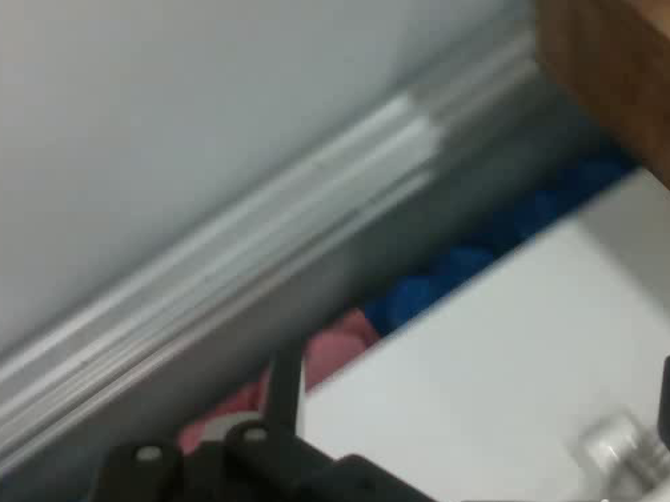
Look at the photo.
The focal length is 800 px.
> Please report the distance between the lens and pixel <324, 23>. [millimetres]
About 543 millimetres
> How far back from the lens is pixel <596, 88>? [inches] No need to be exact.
About 21 inches
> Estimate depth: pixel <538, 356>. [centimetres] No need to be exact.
About 51 centimetres
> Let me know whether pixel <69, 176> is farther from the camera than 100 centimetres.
No
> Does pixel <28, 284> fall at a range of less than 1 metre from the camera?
Yes
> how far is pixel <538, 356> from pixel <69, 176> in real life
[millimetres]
About 323 millimetres
